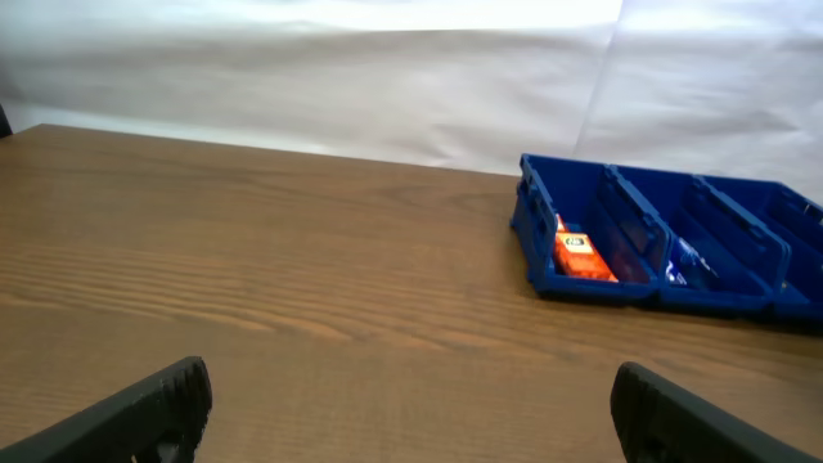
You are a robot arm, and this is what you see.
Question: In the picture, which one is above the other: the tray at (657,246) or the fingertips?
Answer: the tray at (657,246)

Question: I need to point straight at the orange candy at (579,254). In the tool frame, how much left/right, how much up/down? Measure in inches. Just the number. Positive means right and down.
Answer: [5.8, 4.6]

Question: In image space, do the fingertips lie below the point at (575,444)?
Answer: no

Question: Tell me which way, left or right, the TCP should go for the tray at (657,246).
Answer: right

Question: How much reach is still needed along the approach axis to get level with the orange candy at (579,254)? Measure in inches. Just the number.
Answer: 10.9

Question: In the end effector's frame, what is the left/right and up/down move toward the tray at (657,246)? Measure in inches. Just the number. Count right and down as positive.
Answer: [7.9, 3.7]

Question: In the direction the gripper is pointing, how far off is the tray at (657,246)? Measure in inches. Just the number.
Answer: 9.9

